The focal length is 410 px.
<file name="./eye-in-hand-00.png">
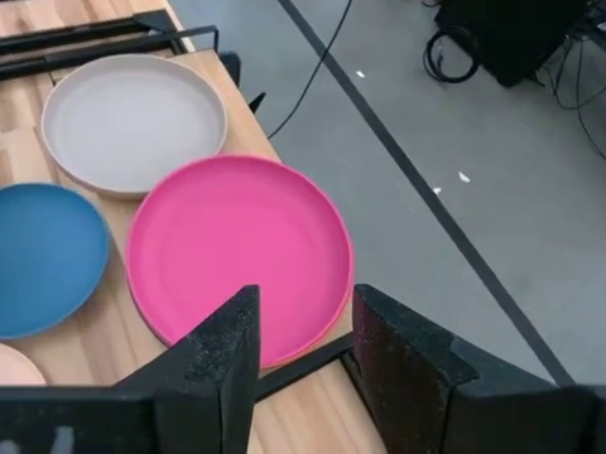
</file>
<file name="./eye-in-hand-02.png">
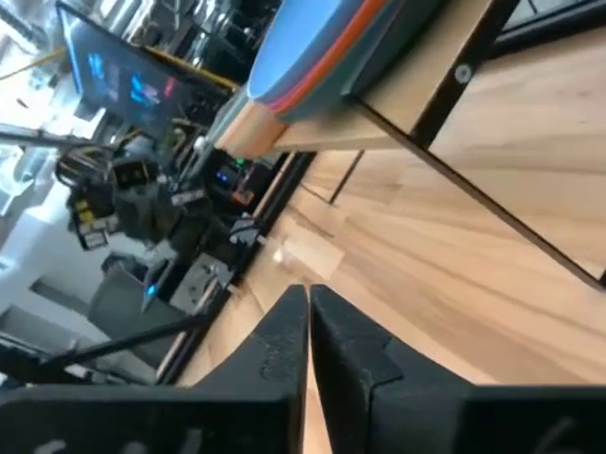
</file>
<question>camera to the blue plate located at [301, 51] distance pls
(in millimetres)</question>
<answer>220</answer>
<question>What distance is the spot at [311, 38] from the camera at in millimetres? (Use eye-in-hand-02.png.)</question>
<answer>214</answer>
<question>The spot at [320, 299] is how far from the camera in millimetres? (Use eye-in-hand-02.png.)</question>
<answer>94</answer>
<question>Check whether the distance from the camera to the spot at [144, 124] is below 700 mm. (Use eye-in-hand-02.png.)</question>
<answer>No.</answer>
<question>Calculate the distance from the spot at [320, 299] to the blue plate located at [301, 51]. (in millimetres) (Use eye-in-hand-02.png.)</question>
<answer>168</answer>
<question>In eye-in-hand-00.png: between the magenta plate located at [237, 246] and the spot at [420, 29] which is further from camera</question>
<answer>spot at [420, 29]</answer>
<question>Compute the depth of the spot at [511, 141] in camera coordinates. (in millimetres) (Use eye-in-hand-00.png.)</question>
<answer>2140</answer>
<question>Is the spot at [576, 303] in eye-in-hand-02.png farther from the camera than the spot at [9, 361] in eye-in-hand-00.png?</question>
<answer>No.</answer>
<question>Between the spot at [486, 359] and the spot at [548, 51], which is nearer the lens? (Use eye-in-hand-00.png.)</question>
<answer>spot at [486, 359]</answer>
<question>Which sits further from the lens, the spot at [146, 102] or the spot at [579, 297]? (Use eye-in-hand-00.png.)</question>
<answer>spot at [579, 297]</answer>
